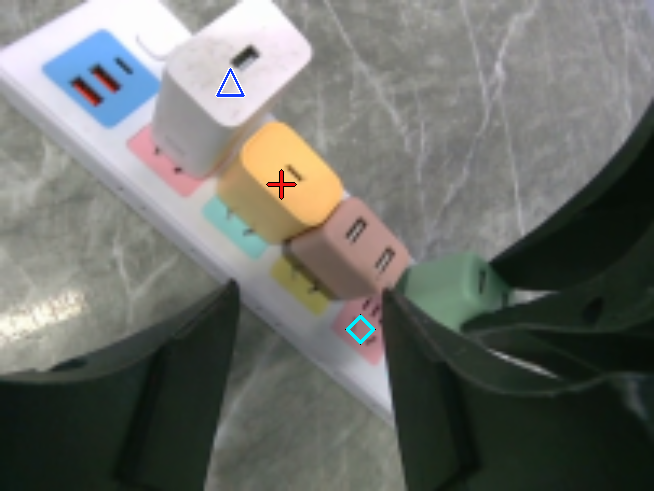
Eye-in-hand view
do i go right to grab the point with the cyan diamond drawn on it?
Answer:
yes
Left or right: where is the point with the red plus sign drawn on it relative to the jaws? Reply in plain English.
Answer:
To line up with the point with the red plus sign drawn on it, the gripper must shift left.
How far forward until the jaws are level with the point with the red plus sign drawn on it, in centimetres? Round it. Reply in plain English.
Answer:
Projected onto the approach axis, the distance from the fingertips to the point with the red plus sign drawn on it comes to 4 cm.
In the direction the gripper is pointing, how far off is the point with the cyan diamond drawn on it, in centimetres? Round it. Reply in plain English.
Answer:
The remaining forward travel before the fingers are even with the point with the cyan diamond drawn on it is 2 cm.
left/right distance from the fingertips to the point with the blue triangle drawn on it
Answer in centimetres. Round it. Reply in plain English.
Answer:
The lateral shift required before the jaws line up with the point with the blue triangle drawn on it is 3 cm to the left.
